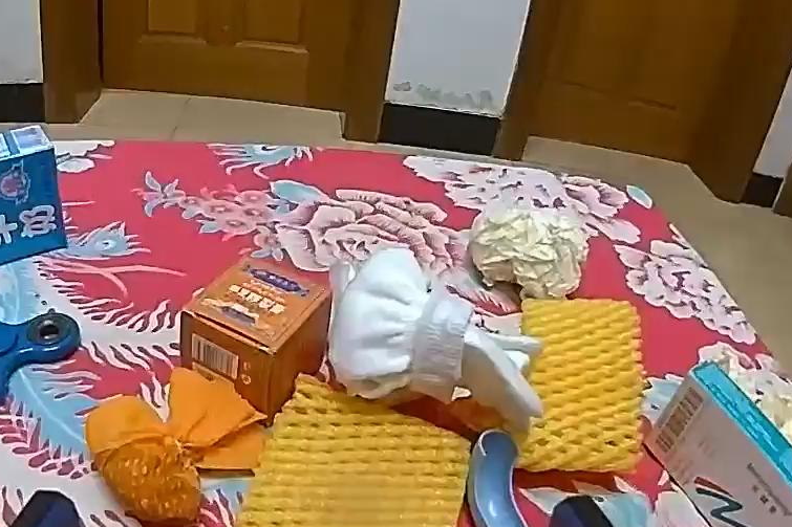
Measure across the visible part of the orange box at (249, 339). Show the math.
Physical size ~ 5.5 cm
Opposite edges: (226, 380), (291, 268)
Size in pixels = sqrt((291 - 226)**2 + (380 - 268)**2) = 129 px
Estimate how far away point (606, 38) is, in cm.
179.2
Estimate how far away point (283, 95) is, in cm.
192.8
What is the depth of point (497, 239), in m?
0.341
